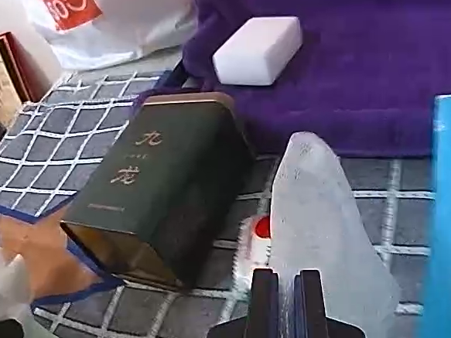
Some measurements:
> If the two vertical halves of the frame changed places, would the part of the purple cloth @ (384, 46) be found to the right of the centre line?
No.
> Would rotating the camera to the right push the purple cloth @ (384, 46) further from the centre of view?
No.
